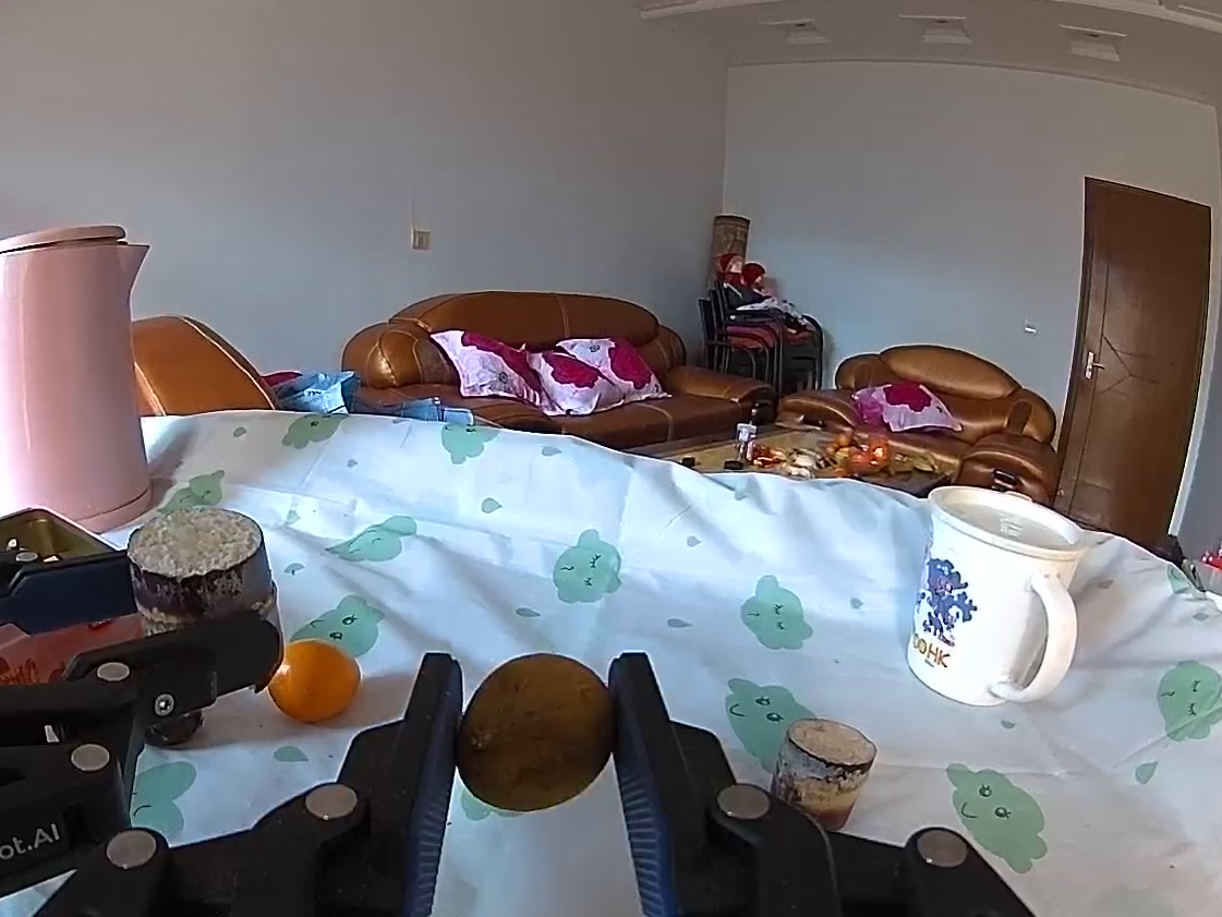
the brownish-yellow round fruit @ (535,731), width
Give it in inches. 1.0
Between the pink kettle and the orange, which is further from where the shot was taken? pink kettle
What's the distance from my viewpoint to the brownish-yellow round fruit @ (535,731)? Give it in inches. 4.1
